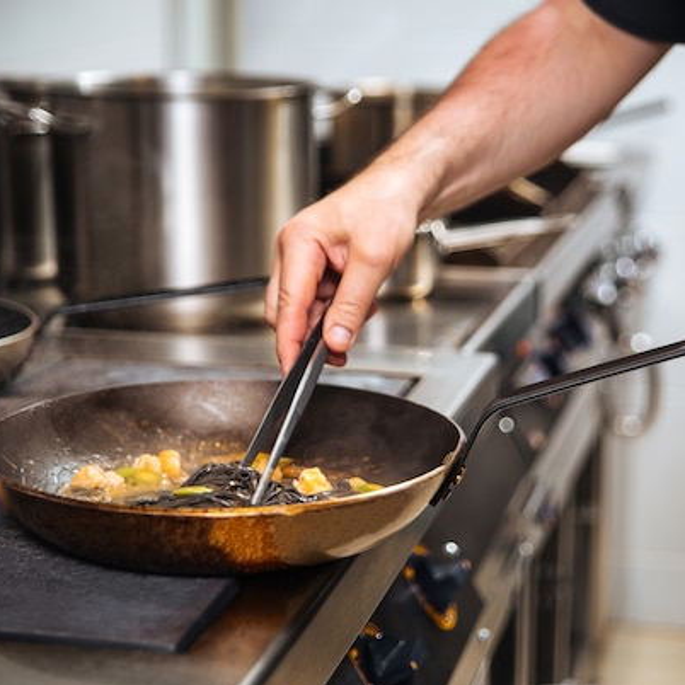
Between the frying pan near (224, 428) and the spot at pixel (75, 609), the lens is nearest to the spot at pixel (75, 609).
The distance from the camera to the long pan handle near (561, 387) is 131cm.
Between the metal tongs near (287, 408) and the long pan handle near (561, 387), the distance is 19cm.
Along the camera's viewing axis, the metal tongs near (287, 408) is 140cm out.
